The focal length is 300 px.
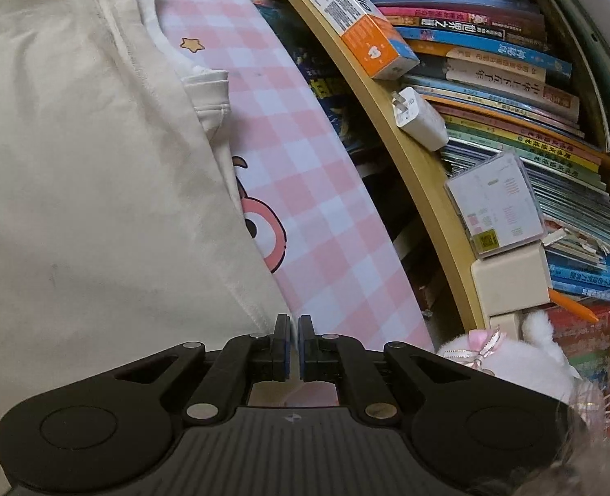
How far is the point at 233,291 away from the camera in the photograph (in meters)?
0.15

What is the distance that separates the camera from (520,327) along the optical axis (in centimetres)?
22.5

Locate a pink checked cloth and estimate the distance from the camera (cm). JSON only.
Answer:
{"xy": [322, 223], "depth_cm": 21.5}

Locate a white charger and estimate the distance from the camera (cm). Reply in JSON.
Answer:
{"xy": [419, 117], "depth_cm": 23.2}

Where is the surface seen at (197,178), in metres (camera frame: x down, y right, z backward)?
(-0.038, -0.058, -0.157)

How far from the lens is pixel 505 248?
0.25 m

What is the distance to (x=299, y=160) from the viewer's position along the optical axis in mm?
219

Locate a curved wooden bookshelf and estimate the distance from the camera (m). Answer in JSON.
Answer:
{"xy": [415, 162], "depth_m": 0.249}

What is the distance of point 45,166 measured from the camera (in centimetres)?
11.3

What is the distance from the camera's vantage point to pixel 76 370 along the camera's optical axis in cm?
10.2

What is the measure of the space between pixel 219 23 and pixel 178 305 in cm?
24.4

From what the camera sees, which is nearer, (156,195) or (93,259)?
(93,259)

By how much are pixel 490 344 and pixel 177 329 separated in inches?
9.08

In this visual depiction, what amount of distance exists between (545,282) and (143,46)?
1.217 feet

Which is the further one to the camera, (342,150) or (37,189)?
(342,150)

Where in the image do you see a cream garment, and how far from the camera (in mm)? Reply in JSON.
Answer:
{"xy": [77, 182], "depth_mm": 123}

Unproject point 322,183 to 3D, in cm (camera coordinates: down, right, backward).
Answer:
(-4.8, 1.3, -22.6)

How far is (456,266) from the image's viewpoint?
24.7cm

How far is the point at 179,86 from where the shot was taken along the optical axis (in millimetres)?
149

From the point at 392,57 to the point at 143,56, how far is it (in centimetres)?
20.5

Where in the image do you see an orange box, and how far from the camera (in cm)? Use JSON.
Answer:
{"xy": [375, 44], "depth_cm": 23.0}

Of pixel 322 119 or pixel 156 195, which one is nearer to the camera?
pixel 156 195

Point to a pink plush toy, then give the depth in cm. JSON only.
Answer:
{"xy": [517, 358], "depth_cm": 19.0}
